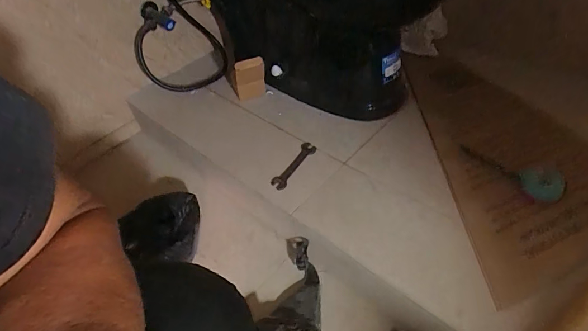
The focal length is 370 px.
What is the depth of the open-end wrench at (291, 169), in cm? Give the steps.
Edges: (311, 144), (275, 187)
Actual size parallel to the image plane ≈ 11.8 cm
Size in the image = sqrt((311 - 275)^2 + (187 - 144)^2) = 56 px
Distance = focal length * actual size / size in the image = 370 * 11.8 / 56 = 78.0 cm
